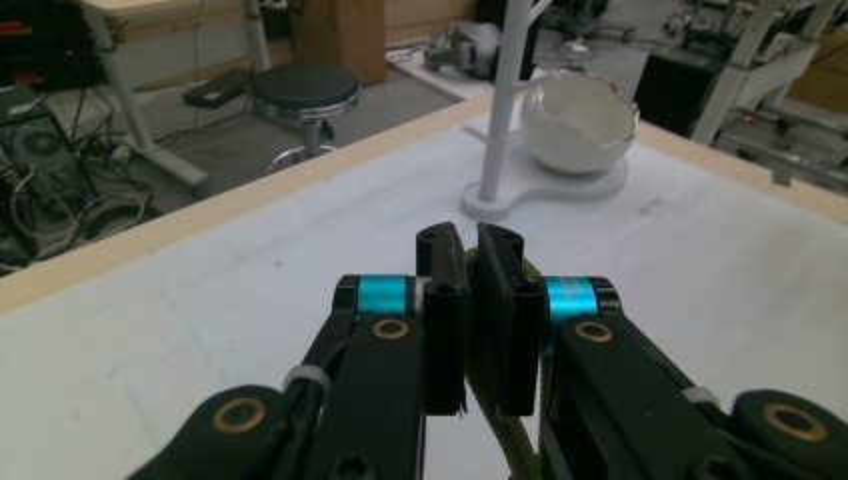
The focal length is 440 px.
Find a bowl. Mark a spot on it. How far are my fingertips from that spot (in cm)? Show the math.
Where the fingertips would meet: pixel (461, 268), depth ≈ 11.4 cm
Bowl: pixel (561, 135), depth ≈ 47.7 cm
Forward = object depth − fingertip depth = 47.7 − 11.4 = 36.3 cm
Right of the fingertips ≈ 14.1 cm
Down from the fingertips ≈ -12.3 cm
Total distance = √(forward² + right² + down²) = √(36.3² + 14.1² + (-12.3)²) = 40.8 cm
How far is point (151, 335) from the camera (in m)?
0.343
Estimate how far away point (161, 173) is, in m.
1.669
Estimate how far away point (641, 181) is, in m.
0.554
